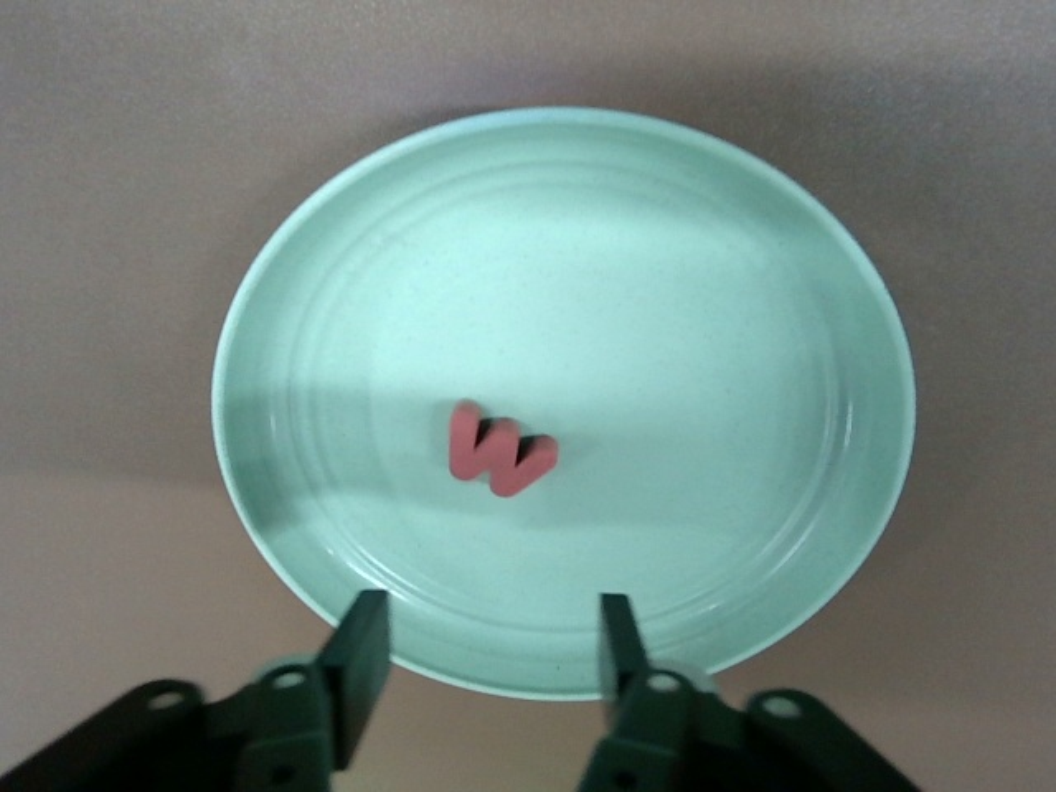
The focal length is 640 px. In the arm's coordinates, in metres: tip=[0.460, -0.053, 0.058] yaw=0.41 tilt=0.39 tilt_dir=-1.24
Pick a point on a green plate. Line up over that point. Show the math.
Green plate: at (603, 276)
Spot straight below the gripper: (508, 504)
Offset right in the picture ≈ 0.030 m
Offset up in the picture ≈ 0.080 m
Picture right, in the arm's axes = (cos(yaw), sin(yaw)) = (cos(0.41), sin(0.41)) = (0.917, 0.399)
Picture up, in the arm's axes = (-sin(yaw), cos(yaw)) = (-0.399, 0.917)
Move = offset right · picture right + offset up · picture up = 0.030 · (0.917, 0.399) + 0.080 · (-0.399, 0.917) = (-0.004, 0.085) m
Goal = tip + move = (0.460, -0.053) + (-0.004, 0.085) = (0.456, 0.032) m
Distance to move = √((-0.004)² + 0.085²) = 0.085 m
Lined up before the move (within 0.02 m)? 0.085 ≥ 0.02, so no
